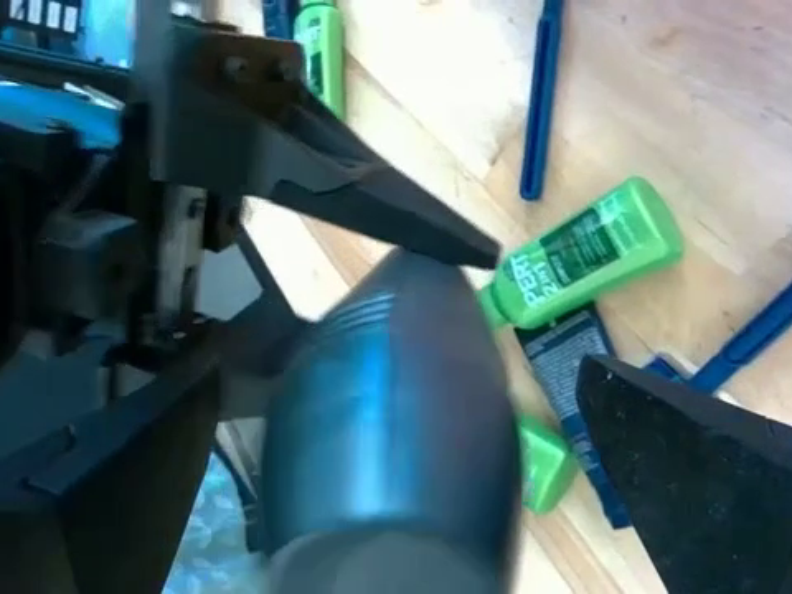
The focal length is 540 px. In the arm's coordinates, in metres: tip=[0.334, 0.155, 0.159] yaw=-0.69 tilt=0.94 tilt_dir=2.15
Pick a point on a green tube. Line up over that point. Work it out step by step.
Green tube: at (584, 256)
Where the gripper would land: (723, 312)
Error right in the image ≈ -0.043 m
Error up in the image ≈ 0.021 m
Image right, in the arm's axes = (cos(yaw), sin(yaw)) = (cos(-0.69), sin(-0.69)) = (0.771, -0.637)
Image up, in the arm's axes = (-sin(yaw), cos(yaw)) = (0.637, 0.771)
Move = error right · image right + error up · image up = -0.043 · (0.771, -0.637) + 0.021 · (0.637, 0.771) = (-0.020, 0.044) m
Target = tip + move = (0.334, 0.155) + (-0.020, 0.044) = (0.314, 0.199) m
Distance to move = √((-0.020)² + 0.044²) = 0.048 m
Lined up already (within 0.02 m)? 0.048 ≥ 0.02, so no
